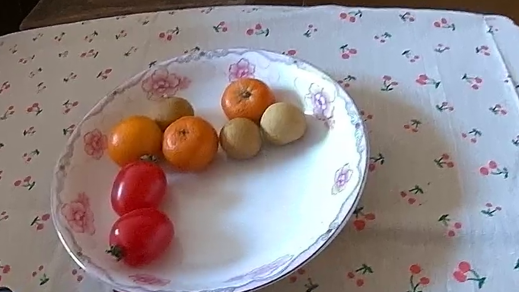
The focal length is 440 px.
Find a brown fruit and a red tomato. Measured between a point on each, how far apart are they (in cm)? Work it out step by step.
Brown fruit: pixel (239, 137), depth ≈ 26.1 cm
Red tomato: pixel (140, 236), depth ≈ 22.7 cm
Difference in the image plane ≈ 7.7 cm
Depth difference = 26.1 - 22.7 = 3.4 cm
Distance = √(difference in the image plane² + depth difference²) = √(7.7² + 3.4²) = 8.4 cm
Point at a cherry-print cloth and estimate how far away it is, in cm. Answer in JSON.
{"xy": [473, 241], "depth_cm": 22.2}
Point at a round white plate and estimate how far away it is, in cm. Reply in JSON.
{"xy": [249, 219], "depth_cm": 25.2}
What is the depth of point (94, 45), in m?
0.399
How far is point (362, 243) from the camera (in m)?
0.237
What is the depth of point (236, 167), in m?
0.273
